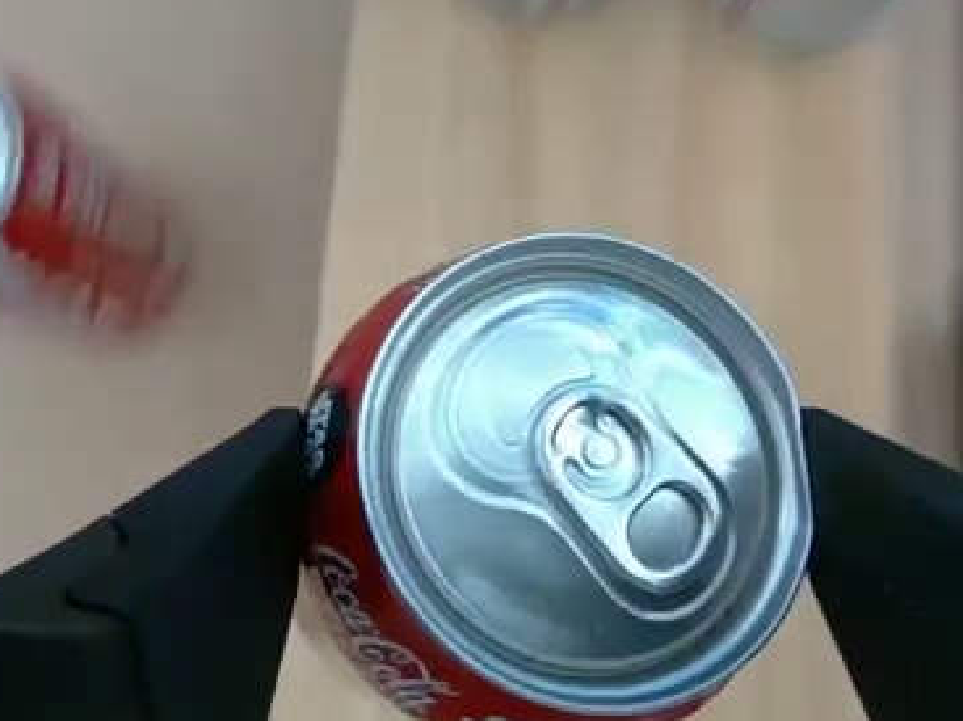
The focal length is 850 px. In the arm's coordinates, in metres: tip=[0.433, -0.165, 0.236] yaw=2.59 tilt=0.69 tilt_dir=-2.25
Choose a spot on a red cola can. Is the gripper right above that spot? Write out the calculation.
Red cola can: at (583, 488)
Spot straight below the gripper: (551, 451)
Offset right in the image ≈ 0.001 m
Offset up in the image ≈ -0.006 m
Image right, in the arm's axes = (cos(yaw), sin(yaw)) = (cos(2.59), sin(2.59)) = (-0.852, 0.524)
Image up, in the arm's axes = (-sin(yaw), cos(yaw)) = (-0.524, -0.852)
Move = offset right × image right + offset up × image up = 0.001 × (-0.852, 0.524) + (-0.006) × (-0.524, -0.852) = (0.002, 0.006) m
New position = tip + move = (0.433, -0.165) + (0.002, 0.006) = (0.435, -0.159) m
Length of the move = √(0.002² + 0.006²) = 0.006 m
Lined up (within 0.02 m)? 0.006 < 0.02, so yes
